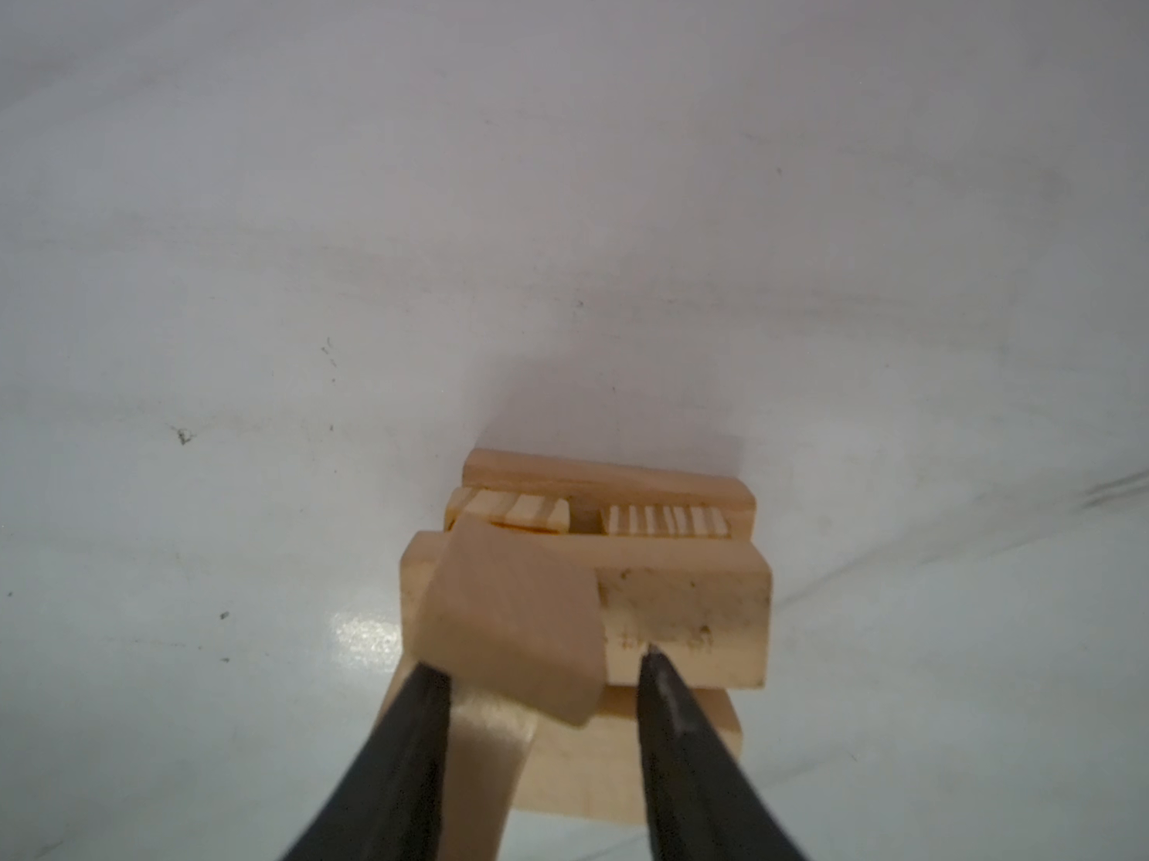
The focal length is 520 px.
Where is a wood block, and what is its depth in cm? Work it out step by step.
Pixel: (596, 486)
Edges: (462, 482), (754, 515)
Size in pixels = sqrt((754 - 462)^2 + (515 - 482)^2) = 294 px
True size: about 7.4 cm
Depth = focal length * true size / size in pixels = 520 * 7.4 / 294 = 13.1 cm
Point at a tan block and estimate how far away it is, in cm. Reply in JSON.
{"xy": [684, 592], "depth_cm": 10.4}
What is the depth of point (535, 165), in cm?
13.4
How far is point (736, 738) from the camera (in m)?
0.108
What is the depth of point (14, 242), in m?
0.142
